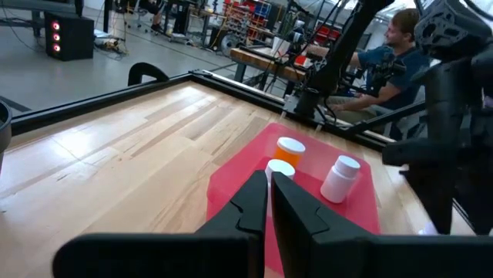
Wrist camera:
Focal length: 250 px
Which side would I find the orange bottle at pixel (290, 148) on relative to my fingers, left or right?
Right
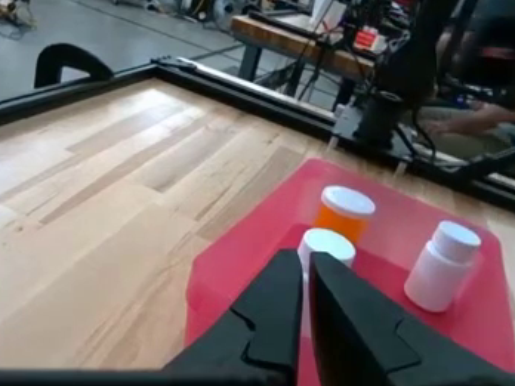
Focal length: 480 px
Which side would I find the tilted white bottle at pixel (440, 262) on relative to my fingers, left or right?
Right
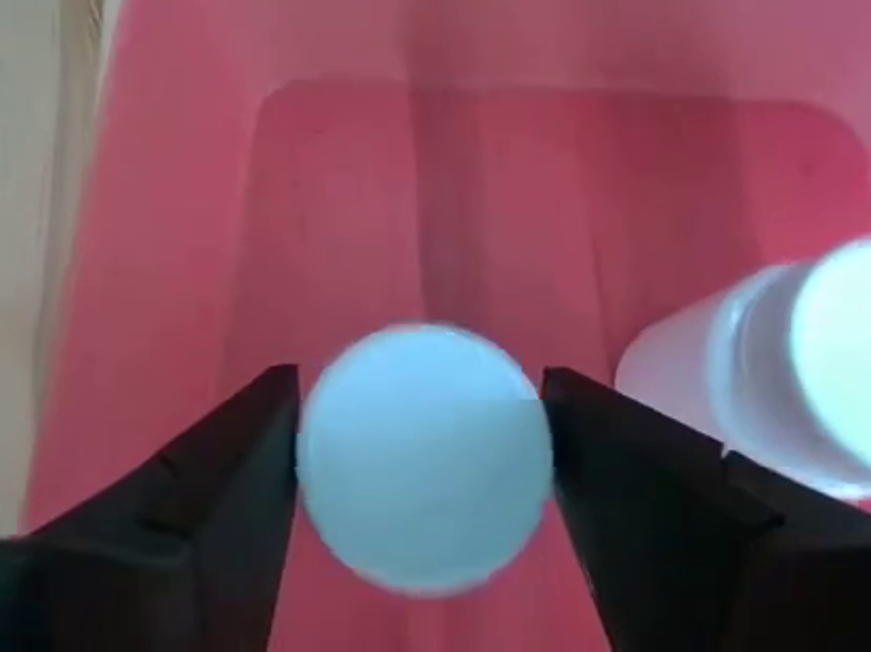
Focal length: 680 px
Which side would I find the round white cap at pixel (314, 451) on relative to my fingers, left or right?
Left
